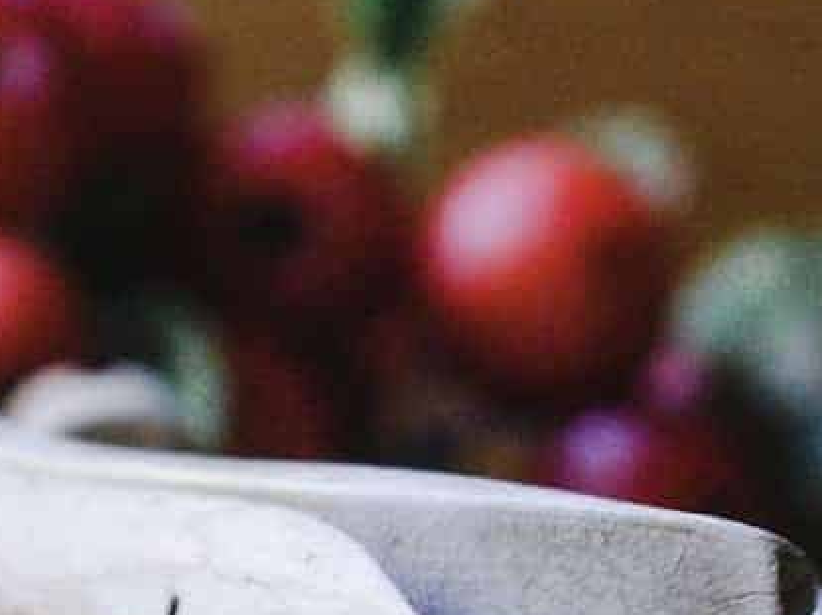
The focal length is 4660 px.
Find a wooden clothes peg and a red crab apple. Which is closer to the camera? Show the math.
Wooden clothes peg: at (144, 529), depth ≈ 33.5 cm
Red crab apple: at (547, 269), depth ≈ 49.1 cm
Compare the depths: 33.5 < 49.1
Closer to the camera: wooden clothes peg
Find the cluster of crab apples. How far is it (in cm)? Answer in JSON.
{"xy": [137, 188], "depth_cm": 49.0}
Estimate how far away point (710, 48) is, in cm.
70.2
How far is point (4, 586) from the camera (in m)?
0.34
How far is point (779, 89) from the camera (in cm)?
70.0
